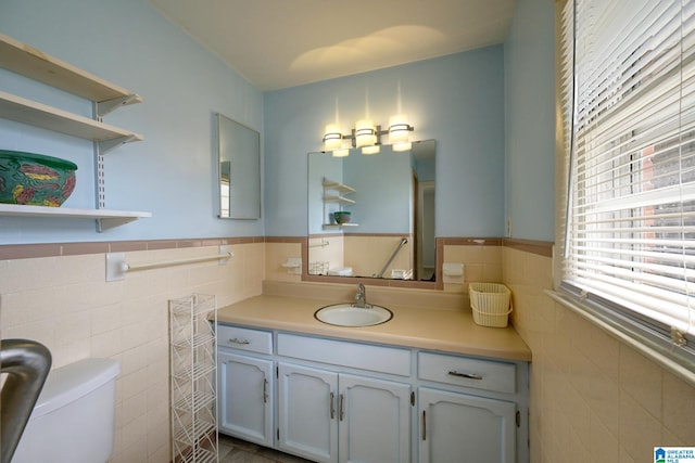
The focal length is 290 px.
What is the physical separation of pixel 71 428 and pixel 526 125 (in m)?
2.11

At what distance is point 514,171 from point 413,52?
0.95 meters

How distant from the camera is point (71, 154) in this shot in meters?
1.14

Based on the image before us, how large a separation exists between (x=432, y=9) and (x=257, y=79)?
1.24 meters

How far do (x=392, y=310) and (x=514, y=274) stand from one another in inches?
27.7

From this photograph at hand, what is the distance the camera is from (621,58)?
68cm

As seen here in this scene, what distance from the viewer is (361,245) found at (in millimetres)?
2027

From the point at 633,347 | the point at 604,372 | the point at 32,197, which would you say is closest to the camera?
the point at 633,347

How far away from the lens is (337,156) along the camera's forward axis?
2062mm

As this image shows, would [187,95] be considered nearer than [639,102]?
No

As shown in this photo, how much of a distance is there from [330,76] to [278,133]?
22.1 inches

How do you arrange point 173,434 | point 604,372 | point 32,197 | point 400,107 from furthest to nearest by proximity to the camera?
point 400,107, point 173,434, point 32,197, point 604,372

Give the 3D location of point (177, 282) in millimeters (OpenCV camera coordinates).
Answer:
(-908, 273, 1555)

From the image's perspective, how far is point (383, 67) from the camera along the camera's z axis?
6.32 ft

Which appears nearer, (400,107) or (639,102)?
(639,102)

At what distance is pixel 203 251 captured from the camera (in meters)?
1.72

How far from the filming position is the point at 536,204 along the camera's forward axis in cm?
116

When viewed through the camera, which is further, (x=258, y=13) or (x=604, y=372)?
(x=258, y=13)

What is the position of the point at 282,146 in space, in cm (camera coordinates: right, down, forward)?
(-49, -64, 221)

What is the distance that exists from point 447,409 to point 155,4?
2373 mm

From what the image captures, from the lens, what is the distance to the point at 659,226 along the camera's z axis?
0.62 meters

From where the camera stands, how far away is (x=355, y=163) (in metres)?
2.03

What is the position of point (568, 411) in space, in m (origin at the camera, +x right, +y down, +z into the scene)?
(0.66, 0.54, 0.88)
